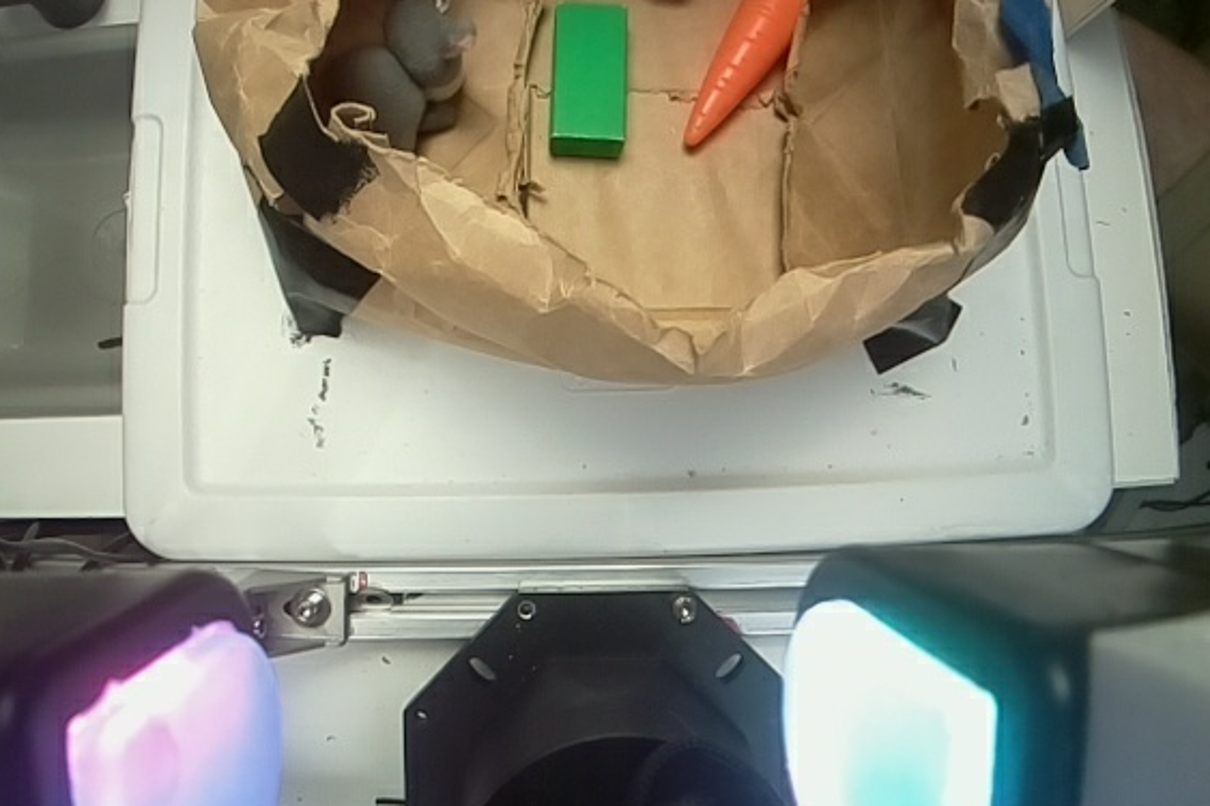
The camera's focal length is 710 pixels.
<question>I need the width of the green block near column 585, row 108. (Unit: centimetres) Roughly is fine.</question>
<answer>3 centimetres.</answer>
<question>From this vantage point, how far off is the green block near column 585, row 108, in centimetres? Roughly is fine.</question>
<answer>28 centimetres.</answer>
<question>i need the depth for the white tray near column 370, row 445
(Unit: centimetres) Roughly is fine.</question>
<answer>29 centimetres.</answer>
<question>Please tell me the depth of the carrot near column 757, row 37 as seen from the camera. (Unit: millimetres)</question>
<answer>275 millimetres.</answer>
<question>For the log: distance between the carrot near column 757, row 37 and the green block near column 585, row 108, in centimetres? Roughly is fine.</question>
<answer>7 centimetres.</answer>
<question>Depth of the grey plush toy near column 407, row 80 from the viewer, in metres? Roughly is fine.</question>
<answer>0.27 metres.</answer>
